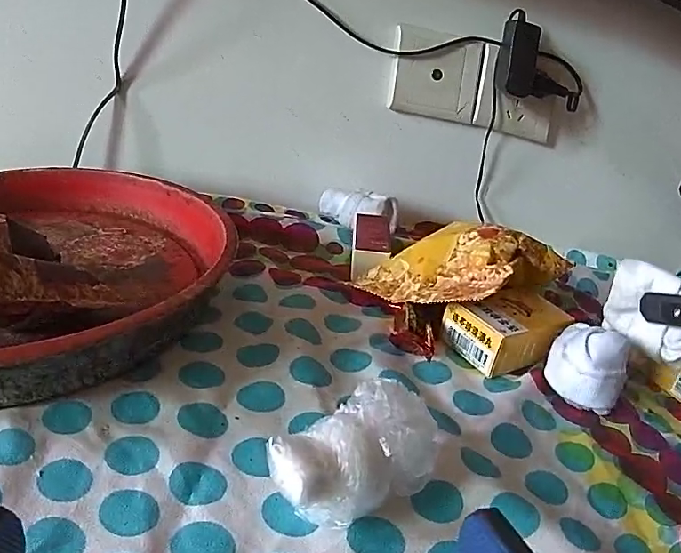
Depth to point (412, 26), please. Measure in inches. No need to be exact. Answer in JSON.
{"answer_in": 19}
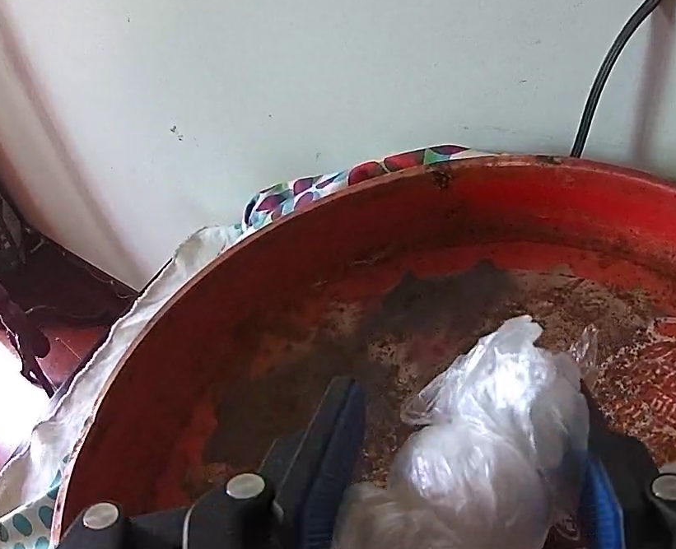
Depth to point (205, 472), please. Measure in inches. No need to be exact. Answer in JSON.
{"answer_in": 8}
